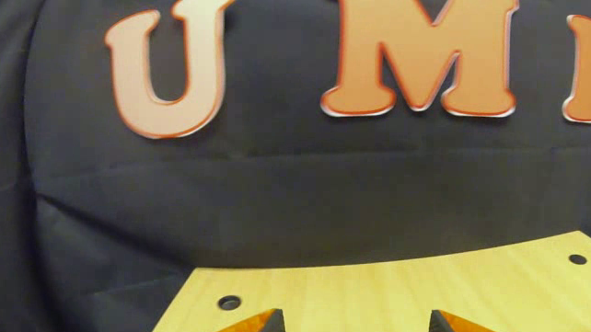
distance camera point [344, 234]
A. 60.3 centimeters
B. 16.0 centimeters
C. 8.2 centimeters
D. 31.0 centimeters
A
